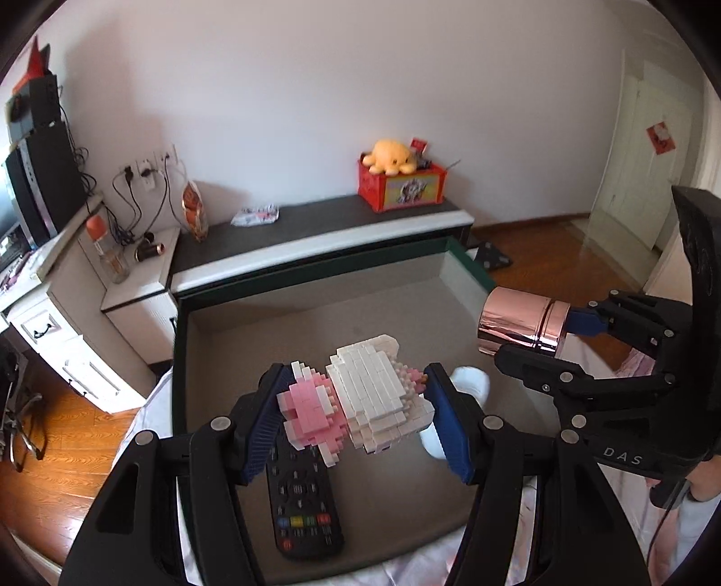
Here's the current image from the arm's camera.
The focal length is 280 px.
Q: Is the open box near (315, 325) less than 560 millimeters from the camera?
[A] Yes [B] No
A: A
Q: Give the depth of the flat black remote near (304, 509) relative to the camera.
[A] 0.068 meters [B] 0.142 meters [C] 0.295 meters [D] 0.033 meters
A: B
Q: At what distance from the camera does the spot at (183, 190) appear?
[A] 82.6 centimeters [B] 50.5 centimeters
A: A
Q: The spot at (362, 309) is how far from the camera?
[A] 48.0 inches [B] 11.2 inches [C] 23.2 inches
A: B
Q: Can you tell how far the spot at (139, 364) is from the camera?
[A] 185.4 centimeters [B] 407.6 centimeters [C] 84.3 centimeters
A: C
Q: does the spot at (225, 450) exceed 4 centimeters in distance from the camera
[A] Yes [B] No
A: A
